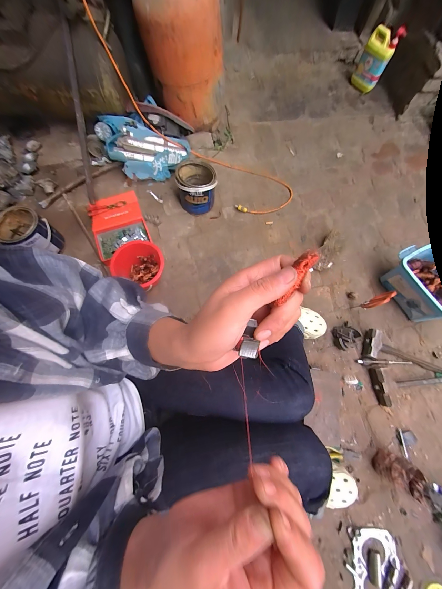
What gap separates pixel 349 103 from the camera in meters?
1.115

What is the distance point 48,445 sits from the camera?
0.200 meters

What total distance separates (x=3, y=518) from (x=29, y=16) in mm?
1344

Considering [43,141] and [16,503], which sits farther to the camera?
[43,141]

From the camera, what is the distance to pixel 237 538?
127 millimetres

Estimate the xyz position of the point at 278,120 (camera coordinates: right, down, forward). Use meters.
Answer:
(0.304, -0.917, 1.119)

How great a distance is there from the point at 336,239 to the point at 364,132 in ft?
2.254

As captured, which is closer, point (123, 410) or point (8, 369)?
point (8, 369)

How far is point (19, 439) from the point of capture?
178mm

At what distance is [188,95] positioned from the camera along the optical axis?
918 millimetres

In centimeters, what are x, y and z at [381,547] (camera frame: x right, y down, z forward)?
(44.5, 70.3, 59.1)

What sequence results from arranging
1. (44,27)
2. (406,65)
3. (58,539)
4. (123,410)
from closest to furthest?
(58,539) → (123,410) → (44,27) → (406,65)

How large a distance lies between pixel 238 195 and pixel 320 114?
0.648 metres

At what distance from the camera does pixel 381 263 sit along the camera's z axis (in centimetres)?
88.2

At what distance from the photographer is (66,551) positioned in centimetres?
16.7

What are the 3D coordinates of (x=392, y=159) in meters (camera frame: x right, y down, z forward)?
(0.834, -0.654, 1.034)

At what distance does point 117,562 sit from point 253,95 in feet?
5.265

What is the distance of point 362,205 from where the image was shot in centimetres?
93.6

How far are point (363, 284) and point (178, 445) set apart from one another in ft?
2.856

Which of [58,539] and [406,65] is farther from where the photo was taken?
[406,65]

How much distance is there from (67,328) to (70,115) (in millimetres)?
1193

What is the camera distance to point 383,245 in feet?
2.919

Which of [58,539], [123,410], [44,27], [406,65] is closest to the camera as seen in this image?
[58,539]
